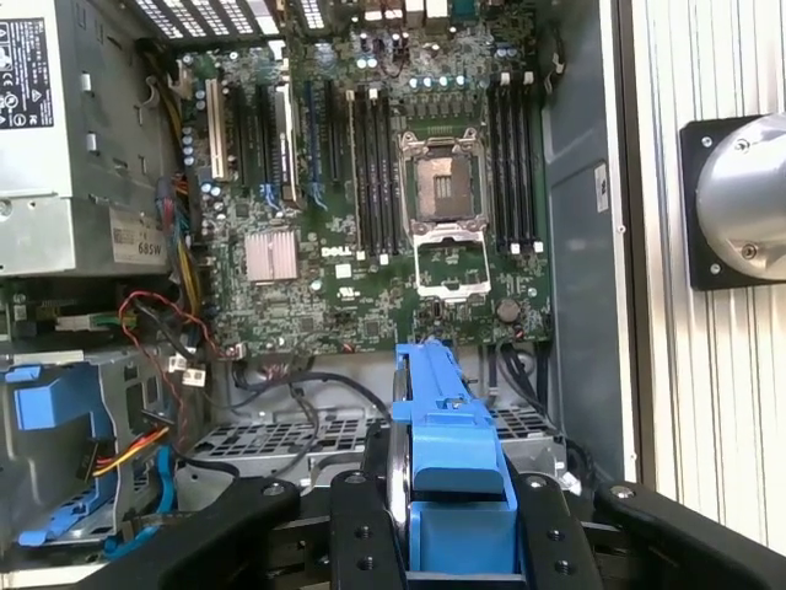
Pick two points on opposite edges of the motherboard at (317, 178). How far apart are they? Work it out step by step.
True size: about 31.6 cm
Edges: (192, 185), (541, 166)
Size in pixels = sqrt((541 - 192)^2 + (185 - 166)^2) = 350 px
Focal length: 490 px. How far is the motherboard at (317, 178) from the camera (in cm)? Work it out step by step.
Distance = focal length * true size / size in pixels = 490 * 31.6 / 350 = 44.2 cm
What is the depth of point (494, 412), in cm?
45.1
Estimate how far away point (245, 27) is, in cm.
41.4
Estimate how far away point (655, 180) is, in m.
0.471
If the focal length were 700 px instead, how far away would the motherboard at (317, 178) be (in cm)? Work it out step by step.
Distance = focal length * true size / size in pixels = 700 * 31.6 / 350 = 63.2 cm
